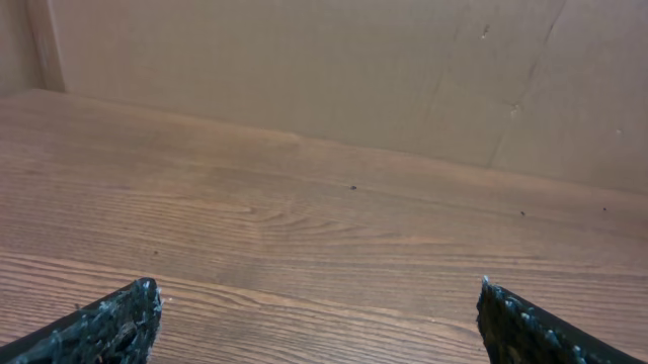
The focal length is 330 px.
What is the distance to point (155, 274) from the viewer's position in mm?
296

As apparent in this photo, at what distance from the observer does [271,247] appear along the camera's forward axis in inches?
13.75

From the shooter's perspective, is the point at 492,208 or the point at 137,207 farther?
the point at 492,208

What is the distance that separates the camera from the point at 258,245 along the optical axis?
34.8cm

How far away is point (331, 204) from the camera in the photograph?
1.420ft

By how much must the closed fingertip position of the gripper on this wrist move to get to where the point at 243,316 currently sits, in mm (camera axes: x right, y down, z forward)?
(-67, 78, 178)

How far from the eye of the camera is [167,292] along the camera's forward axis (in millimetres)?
281

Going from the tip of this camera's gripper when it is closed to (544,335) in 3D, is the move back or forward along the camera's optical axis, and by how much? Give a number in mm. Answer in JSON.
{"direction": "back", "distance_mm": 27}

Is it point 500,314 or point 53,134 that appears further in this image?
point 53,134

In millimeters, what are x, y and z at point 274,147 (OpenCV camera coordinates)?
(-84, -60, 552)

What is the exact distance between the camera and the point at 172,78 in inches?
23.19

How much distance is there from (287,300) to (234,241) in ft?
0.306

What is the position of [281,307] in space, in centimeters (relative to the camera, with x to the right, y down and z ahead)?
(-3.8, 10.9, 28.7)

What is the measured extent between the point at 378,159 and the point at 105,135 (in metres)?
0.436

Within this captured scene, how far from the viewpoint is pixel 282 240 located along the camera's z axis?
36.1 cm

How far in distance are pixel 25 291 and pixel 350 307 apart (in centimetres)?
26.8

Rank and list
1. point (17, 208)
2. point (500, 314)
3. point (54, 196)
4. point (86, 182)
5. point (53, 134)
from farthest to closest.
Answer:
point (53, 134) > point (86, 182) > point (54, 196) > point (17, 208) > point (500, 314)

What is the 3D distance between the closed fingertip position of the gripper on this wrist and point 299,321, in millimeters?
201

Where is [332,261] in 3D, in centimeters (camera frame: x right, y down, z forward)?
(0.8, 8.2, 34.5)

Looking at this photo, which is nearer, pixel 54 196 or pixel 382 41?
pixel 54 196

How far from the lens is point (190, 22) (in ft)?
1.778

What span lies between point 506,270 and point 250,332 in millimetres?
289

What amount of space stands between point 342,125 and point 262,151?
0.543ft

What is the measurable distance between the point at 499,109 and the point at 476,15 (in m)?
0.166

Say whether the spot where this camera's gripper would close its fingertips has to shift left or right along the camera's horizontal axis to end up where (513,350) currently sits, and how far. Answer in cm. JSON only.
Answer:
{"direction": "right", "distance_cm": 4.8}

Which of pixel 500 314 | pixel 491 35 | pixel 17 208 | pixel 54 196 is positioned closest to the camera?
pixel 500 314

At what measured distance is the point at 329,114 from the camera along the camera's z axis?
1.982 feet
